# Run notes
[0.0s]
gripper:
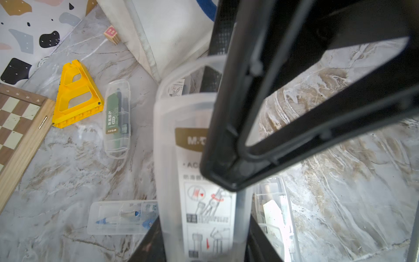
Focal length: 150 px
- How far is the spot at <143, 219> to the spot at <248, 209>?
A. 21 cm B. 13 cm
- A.
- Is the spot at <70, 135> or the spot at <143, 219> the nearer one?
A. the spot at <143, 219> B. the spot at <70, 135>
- A.
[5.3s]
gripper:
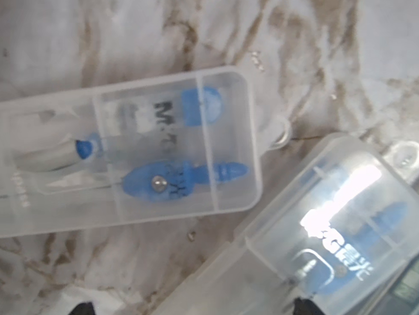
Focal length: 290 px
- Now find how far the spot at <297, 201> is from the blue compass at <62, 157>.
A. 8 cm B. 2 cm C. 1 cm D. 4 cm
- A.
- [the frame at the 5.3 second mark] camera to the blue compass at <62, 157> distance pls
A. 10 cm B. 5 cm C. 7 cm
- A.
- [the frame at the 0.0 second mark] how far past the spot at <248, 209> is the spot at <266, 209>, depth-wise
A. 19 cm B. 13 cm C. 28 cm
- B.
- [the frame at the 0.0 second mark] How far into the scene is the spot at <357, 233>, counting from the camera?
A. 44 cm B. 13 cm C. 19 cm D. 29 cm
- C.
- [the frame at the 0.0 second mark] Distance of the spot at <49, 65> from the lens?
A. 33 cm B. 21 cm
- A.
